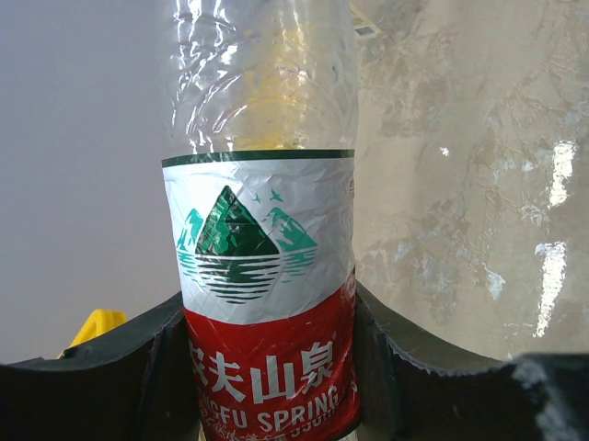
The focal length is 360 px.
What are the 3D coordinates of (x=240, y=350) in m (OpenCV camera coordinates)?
(-0.014, 0.031, 0.086)

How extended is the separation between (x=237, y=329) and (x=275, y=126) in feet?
0.159

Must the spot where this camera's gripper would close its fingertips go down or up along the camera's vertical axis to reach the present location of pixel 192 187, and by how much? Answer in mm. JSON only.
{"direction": "up", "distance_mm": 33}

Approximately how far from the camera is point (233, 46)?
8.1cm

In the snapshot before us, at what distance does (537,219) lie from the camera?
308 millimetres

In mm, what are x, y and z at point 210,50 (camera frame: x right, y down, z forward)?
(-21, -40, 82)

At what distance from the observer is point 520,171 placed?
0.329m

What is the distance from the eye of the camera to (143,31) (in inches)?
25.93

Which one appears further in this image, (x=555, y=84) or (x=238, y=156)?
(x=555, y=84)

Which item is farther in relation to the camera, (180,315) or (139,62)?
(139,62)

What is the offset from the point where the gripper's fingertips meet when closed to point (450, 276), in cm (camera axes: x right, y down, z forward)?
(15.5, 2.7, 20.1)

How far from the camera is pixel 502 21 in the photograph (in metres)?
0.379

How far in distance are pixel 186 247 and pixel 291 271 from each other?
27mm

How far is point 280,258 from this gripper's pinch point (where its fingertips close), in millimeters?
67

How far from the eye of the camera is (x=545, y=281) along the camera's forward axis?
29.2cm

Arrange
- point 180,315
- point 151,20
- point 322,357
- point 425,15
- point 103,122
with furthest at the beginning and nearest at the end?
point 151,20, point 103,122, point 425,15, point 180,315, point 322,357

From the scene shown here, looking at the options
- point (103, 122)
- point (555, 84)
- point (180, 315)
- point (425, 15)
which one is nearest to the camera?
point (180, 315)

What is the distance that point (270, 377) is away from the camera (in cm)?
8.7

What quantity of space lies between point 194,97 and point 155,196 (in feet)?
2.135

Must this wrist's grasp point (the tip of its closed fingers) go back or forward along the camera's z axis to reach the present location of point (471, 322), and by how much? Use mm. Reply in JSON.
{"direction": "forward", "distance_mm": 176}

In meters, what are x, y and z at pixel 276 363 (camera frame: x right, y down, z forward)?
(-0.006, 0.034, 0.087)

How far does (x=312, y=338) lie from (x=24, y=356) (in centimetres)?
66.3

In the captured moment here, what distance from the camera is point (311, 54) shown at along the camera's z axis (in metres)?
0.083

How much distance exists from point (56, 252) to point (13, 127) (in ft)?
0.657

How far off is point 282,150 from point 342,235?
0.029 meters

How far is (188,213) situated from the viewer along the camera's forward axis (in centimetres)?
8.6

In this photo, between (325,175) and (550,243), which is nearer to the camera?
(325,175)
